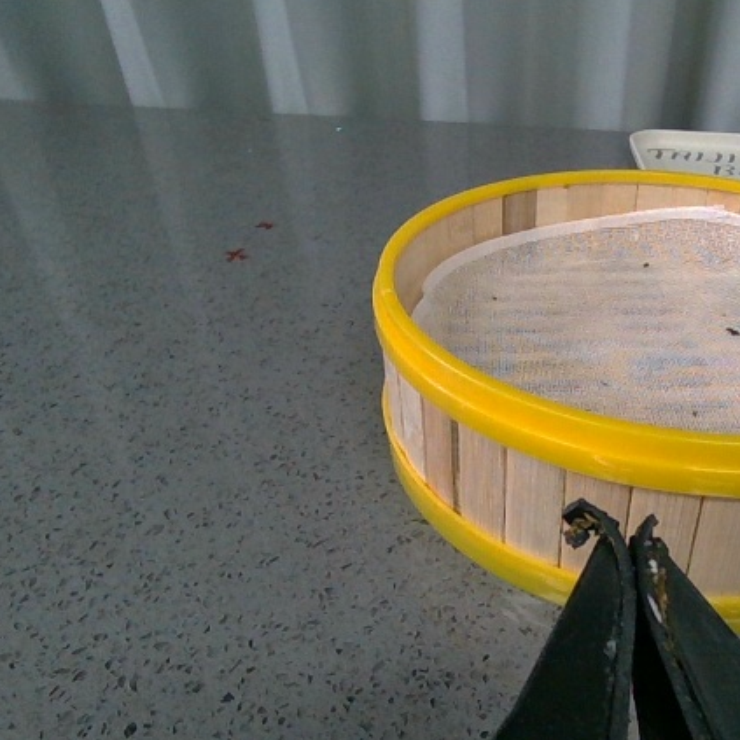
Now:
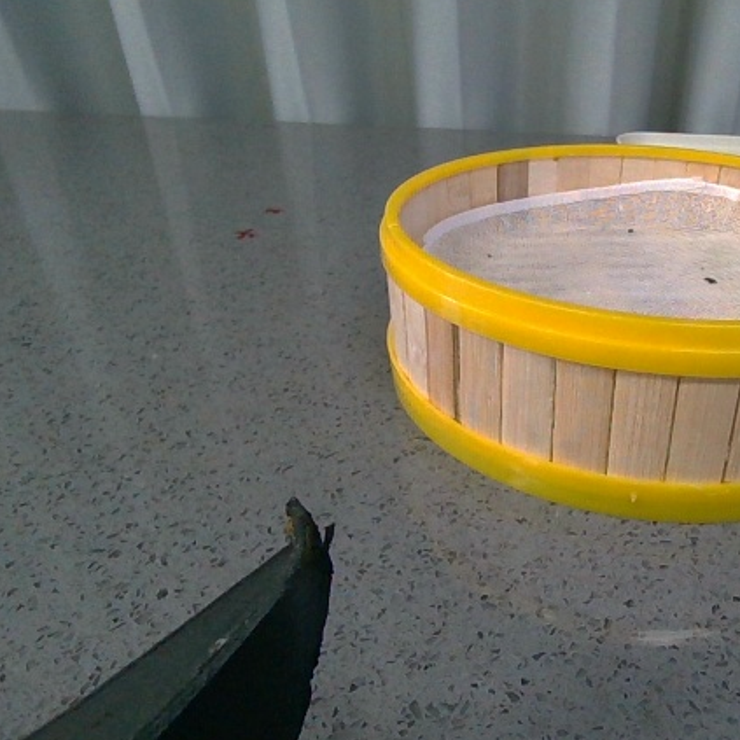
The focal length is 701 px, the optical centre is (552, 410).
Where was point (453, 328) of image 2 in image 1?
[452, 422]
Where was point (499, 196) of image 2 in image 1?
[505, 228]
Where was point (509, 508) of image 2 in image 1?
[513, 613]
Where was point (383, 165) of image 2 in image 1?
[384, 166]
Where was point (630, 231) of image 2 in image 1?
[646, 266]
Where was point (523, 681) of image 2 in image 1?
out of view
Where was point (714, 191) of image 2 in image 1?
[737, 221]
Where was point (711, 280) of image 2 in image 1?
[733, 332]
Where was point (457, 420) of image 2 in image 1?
[457, 512]
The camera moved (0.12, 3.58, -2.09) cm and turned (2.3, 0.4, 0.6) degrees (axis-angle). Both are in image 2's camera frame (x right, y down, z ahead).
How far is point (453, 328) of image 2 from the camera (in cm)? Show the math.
Same point in image 1: (452, 422)
Lens distortion: small
Without the rotation = (452, 422) rotated by (-2.3, -0.4, -0.6) degrees = (447, 451)
Disparity in y = 451 - 328 = 123 px
Pixels from centre = 451 - 410 = 41 px
Depth = (focal length * move down - pixels from centre * move ahead) / disparity = (701 * 3.58 - 41 * (-2.09)) / 123 = (2509.58 - (-85.69)) / 123 = 2595.27 / 123 = 21.1 cm
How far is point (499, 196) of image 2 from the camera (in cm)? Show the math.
Same point in image 1: (505, 228)
Lens distortion: small
Without the rotation = (505, 228) rotated by (-2.3, -0.4, -0.6) degrees = (499, 258)
Disparity in y = 258 - 196 = 62 px
Pixels from centre = 258 - 410 = -152 px
Depth = (focal length * move down - pixels from centre * move ahead) / disparity = (701 * 3.58 - (-152) * (-2.09)) / 62 = (2509.58 - 317.68) / 62 = 2191.9 / 62 = 35.4 cm
